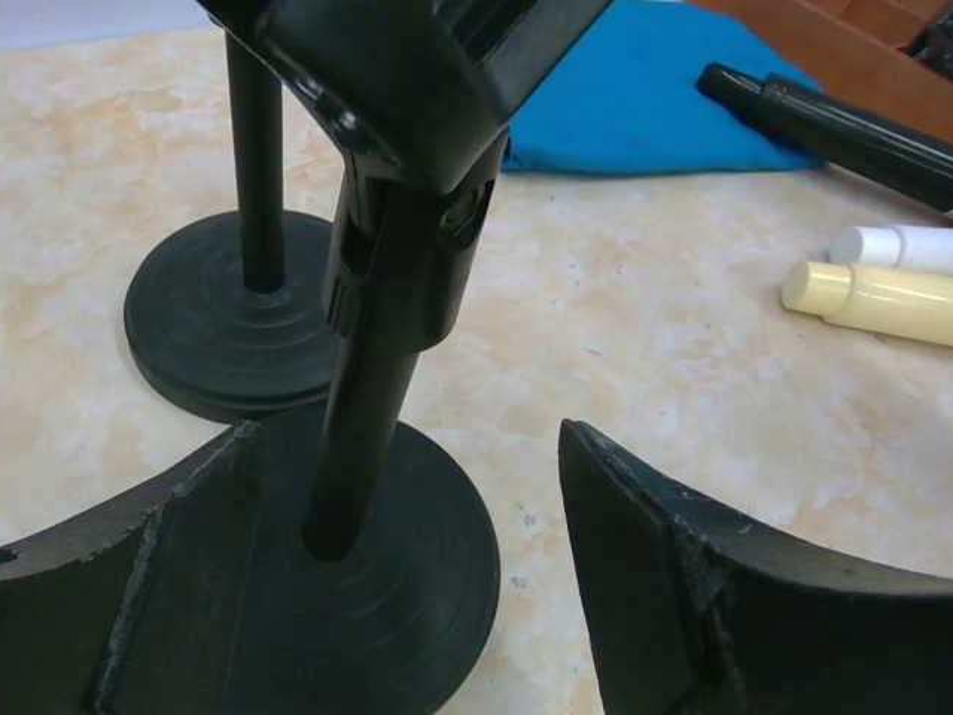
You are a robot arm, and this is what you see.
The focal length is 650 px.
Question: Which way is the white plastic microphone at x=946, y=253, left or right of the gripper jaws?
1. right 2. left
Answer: 1

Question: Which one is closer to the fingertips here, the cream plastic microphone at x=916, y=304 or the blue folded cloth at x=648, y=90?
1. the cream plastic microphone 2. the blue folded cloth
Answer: 1

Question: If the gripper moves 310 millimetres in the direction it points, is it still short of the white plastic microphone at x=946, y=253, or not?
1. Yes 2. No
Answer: 2

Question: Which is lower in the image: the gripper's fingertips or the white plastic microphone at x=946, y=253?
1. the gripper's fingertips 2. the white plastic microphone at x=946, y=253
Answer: 1

